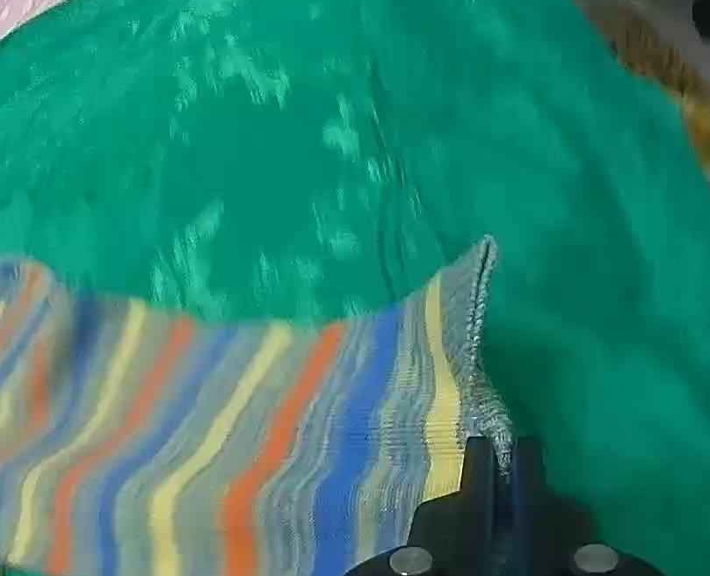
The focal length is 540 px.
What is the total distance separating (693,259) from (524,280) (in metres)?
0.095

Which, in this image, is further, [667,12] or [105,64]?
[667,12]

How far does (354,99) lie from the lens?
29.3cm

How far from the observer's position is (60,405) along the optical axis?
0.222 meters

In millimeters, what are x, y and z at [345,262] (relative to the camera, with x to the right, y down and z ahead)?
(-4, -11, 226)

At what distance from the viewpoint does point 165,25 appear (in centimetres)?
46.1

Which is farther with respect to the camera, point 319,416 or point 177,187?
point 177,187

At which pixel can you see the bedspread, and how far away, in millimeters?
(351, 97), 294 millimeters

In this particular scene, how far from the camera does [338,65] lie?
31.9cm

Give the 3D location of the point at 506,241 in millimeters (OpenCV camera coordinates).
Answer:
(64, -20, 223)

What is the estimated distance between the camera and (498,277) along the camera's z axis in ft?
0.691

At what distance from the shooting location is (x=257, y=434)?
185mm

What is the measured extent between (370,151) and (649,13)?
60.25 inches

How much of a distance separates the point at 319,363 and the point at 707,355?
0.157 meters

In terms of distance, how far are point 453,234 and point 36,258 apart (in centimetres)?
25.5

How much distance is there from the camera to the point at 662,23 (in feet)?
4.093

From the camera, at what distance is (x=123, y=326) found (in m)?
0.237
